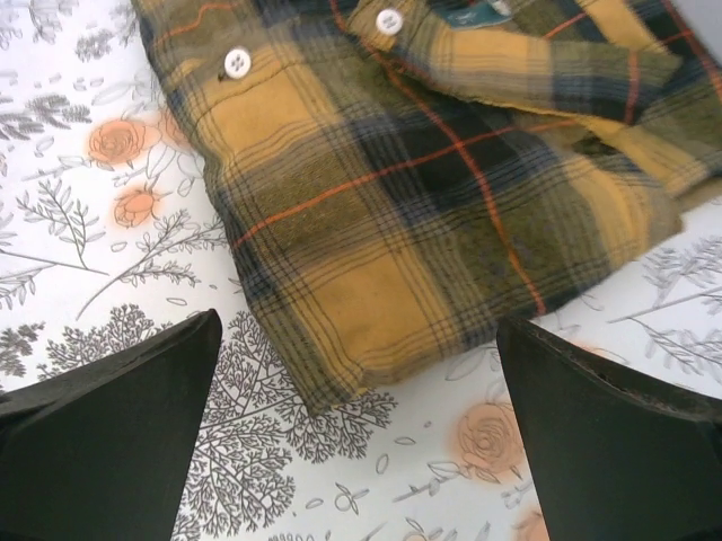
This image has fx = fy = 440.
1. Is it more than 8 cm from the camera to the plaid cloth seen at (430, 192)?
yes
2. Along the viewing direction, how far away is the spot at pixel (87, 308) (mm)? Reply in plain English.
The estimated depth of the spot at pixel (87, 308) from the camera is 188 mm.
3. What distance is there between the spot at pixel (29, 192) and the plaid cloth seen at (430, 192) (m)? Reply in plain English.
The spot at pixel (29, 192) and the plaid cloth seen at (430, 192) are 0.185 m apart.
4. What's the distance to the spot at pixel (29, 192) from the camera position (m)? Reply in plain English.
The depth of the spot at pixel (29, 192) is 0.206 m.
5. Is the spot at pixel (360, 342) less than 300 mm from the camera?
yes
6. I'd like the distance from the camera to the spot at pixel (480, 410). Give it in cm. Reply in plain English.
In camera coordinates, the spot at pixel (480, 410) has a depth of 18.0 cm.
